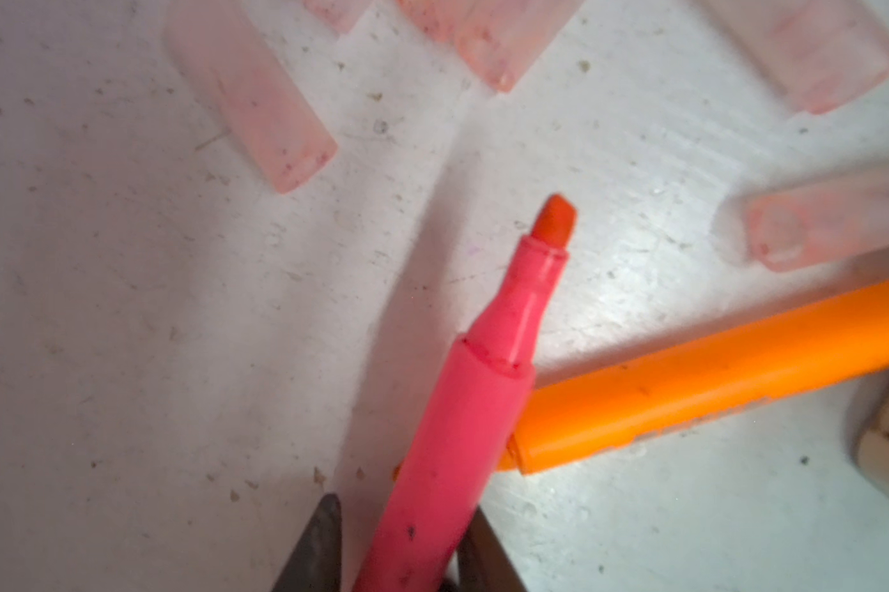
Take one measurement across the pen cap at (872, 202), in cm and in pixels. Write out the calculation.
Physical size ≈ 1.5 cm
Edge pixels: (865, 171), (883, 248)
Size in pixels = √((883 − 865)² + (248 − 171)²) = 79 px
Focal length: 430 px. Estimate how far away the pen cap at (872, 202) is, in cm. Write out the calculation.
Distance = focal length × physical size ÷ size in pixels = 430 × 1.5 ÷ 79 = 8.2 cm
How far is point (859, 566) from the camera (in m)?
0.098
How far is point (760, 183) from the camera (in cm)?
9.1
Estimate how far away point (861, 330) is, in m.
0.082
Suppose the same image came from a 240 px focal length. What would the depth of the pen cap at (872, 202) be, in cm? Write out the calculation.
Distance = focal length × physical size ÷ size in pixels = 240 × 1.5 ÷ 79 = 4.6 cm
